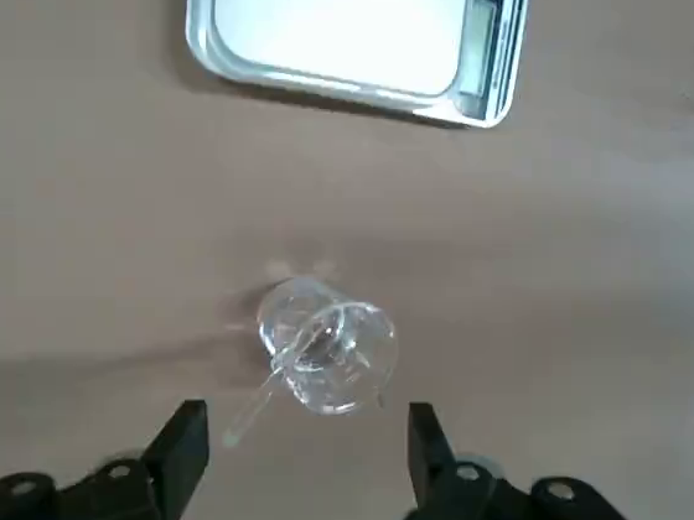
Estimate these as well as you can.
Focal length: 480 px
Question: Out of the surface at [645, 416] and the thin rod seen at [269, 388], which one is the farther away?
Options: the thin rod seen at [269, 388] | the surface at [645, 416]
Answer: the surface at [645, 416]

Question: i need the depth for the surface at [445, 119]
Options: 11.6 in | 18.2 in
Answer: 11.6 in

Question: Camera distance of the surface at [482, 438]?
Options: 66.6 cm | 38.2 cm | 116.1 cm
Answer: 38.2 cm

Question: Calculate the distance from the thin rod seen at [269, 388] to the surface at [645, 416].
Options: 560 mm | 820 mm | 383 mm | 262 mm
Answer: 383 mm

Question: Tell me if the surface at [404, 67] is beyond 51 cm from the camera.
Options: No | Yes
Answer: No

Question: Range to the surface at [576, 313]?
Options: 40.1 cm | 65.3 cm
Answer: 40.1 cm

